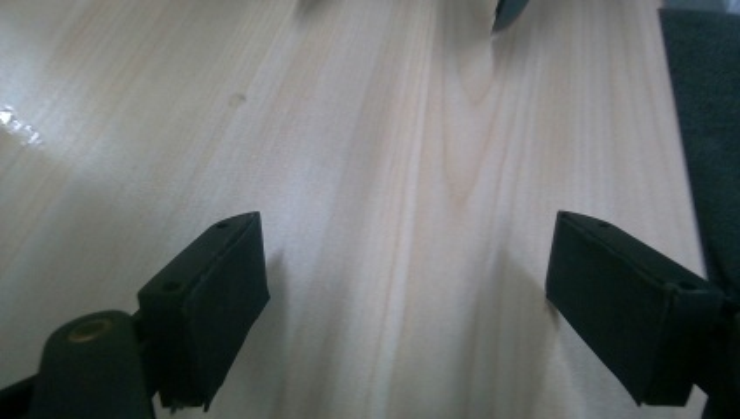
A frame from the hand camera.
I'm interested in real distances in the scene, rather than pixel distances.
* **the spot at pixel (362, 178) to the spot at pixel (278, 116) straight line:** 3.8 cm
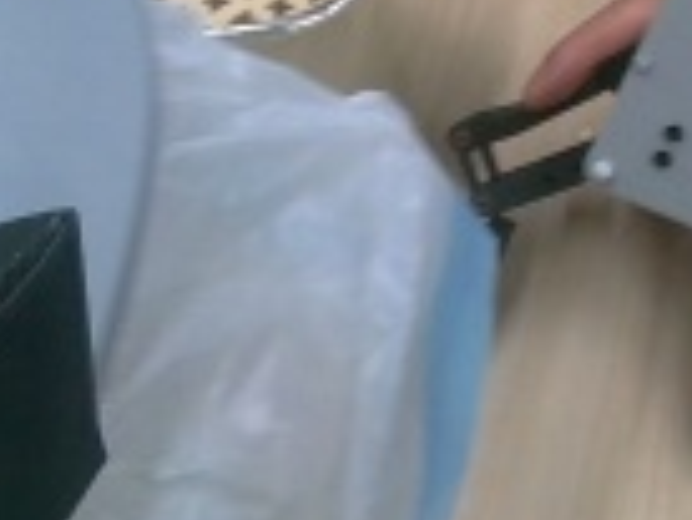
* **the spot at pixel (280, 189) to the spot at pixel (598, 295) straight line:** 25.6 cm
